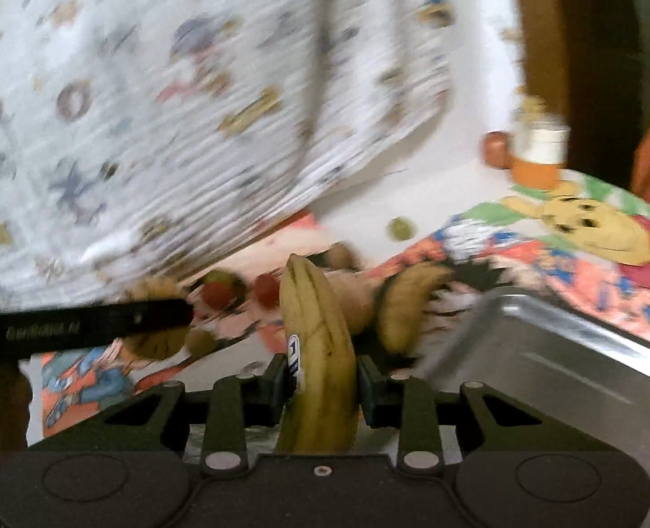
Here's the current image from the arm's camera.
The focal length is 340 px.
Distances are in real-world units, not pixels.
**Length of the straight line joining the spot at pixel [112, 189] and the spot at pixel [573, 416]? No need to be exact. Spell it out.**
forty-two centimetres

**How far away does the spot at pixel [335, 408] sit from the point where this was shot? No need to be exact. Spell it out.**
eleven centimetres

**I'd like the distance from the camera to the spot at pixel [112, 189]. No need to be exact. Spell it out.**
twenty-seven centimetres

**what is distance of the spot at pixel [490, 45] to the camera
No need to be exact. Spell it out.**
forty-four centimetres

